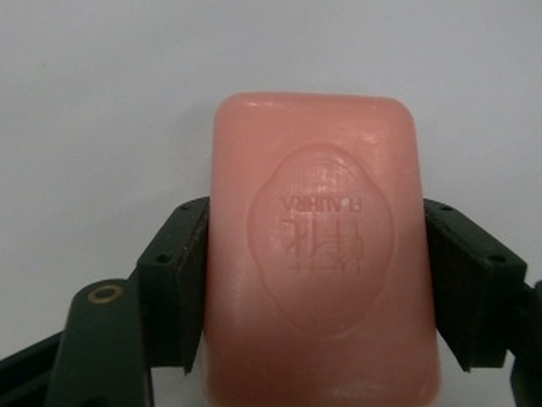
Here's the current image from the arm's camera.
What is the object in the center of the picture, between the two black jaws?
A pink bar of soap
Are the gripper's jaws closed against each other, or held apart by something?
The jaws are held apart by the object gripped between them.
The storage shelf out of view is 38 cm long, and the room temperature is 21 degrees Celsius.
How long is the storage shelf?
The storage shelf is 38 cm long.
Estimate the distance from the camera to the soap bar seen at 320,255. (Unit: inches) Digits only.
3.0
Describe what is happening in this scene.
A black two-jaw gripper is holding a pink, rounded rectangular bar of soap from both sides. The soap has an oval emblem with upside-down lettering pressed into its face. The background is a plain, pale grey surface.
